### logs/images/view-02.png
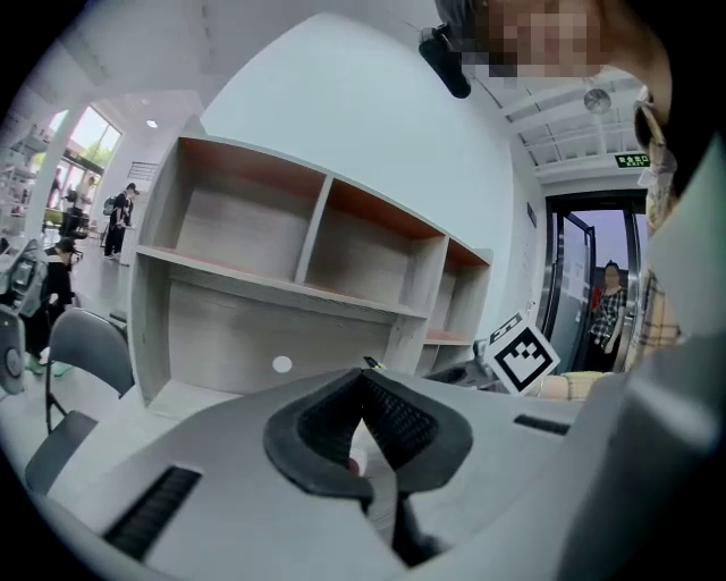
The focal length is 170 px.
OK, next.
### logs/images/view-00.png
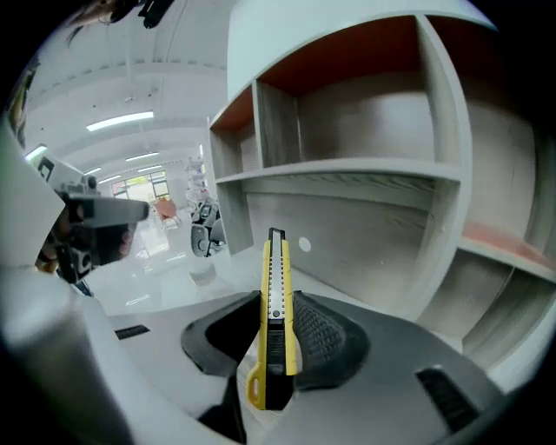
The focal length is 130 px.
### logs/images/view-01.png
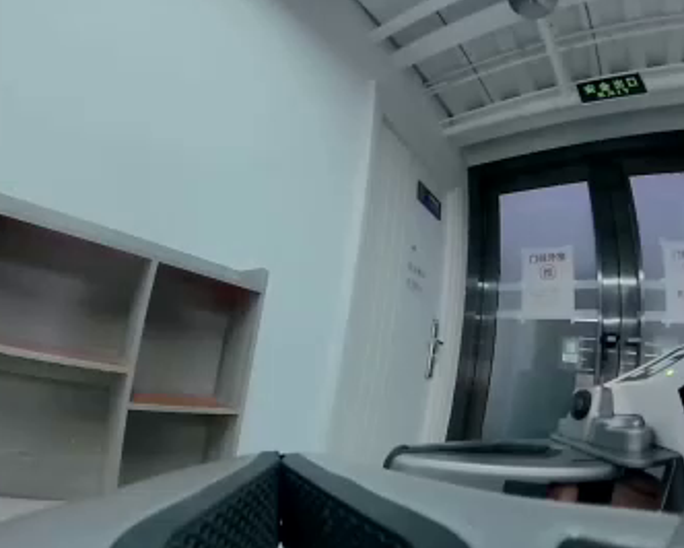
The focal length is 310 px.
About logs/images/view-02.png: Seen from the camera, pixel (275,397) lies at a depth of 6.3 centimeters.
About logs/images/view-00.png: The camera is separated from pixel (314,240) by 38.5 centimeters.
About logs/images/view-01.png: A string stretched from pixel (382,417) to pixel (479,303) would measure 124.0 centimeters.
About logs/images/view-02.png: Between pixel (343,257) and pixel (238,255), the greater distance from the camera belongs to pixel (343,257).
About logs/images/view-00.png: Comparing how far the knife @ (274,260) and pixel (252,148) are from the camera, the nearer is the knife @ (274,260).
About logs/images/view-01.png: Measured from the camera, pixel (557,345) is 188.1 centimeters away.
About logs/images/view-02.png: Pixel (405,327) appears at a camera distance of 45.9 centimeters.
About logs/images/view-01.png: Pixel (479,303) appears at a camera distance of 217.7 centimeters.
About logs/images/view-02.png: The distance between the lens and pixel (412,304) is 45.9 centimeters.
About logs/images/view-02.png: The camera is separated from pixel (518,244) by 95.7 centimeters.
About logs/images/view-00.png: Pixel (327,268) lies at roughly 37.6 centimeters from the camera.
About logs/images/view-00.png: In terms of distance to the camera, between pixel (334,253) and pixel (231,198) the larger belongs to pixel (231,198).
